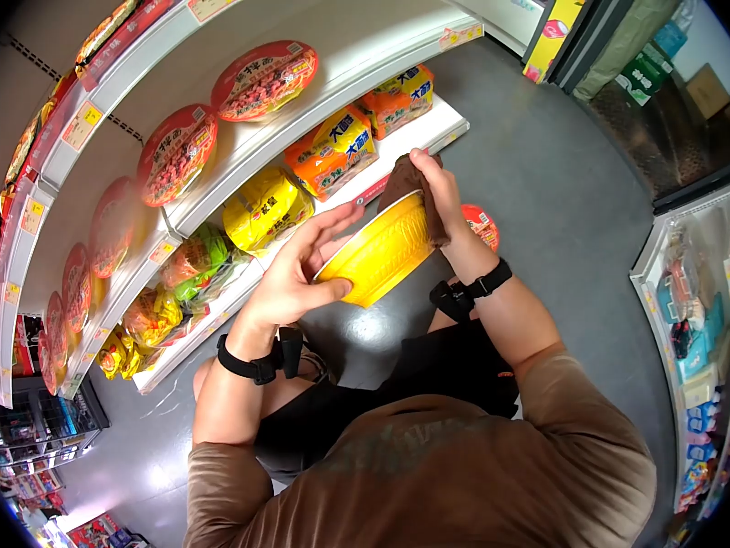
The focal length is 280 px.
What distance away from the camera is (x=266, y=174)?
25.68 inches

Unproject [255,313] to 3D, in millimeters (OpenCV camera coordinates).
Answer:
(-116, 43, 281)

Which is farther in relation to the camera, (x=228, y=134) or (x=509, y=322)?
(x=228, y=134)

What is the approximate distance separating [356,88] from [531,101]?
1.01 metres

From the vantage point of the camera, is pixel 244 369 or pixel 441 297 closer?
pixel 244 369

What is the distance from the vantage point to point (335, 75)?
39.3 cm

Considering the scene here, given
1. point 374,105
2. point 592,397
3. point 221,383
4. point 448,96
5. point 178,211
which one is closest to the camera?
point 592,397

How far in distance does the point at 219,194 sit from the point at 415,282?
60.3 centimetres

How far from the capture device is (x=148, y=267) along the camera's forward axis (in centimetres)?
40.4

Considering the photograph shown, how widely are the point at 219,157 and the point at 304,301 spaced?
31.9cm

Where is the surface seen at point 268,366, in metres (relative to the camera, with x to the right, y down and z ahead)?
(-0.114, 0.111, 0.309)

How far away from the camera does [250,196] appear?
24.89 inches

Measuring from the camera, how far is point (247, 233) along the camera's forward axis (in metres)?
0.62

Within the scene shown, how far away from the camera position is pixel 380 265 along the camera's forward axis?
0.28 meters

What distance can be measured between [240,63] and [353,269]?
422mm

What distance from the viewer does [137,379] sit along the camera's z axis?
71.5cm

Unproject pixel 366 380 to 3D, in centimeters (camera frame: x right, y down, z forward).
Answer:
(0.4, 33.5, 84.4)

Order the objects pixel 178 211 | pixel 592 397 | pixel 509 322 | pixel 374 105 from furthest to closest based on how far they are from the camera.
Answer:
1. pixel 374 105
2. pixel 178 211
3. pixel 509 322
4. pixel 592 397

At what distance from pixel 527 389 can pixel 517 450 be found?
123 mm

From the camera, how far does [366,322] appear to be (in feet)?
2.81

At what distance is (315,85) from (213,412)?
0.52 m

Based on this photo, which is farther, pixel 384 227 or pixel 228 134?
pixel 228 134

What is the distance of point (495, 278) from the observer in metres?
0.33
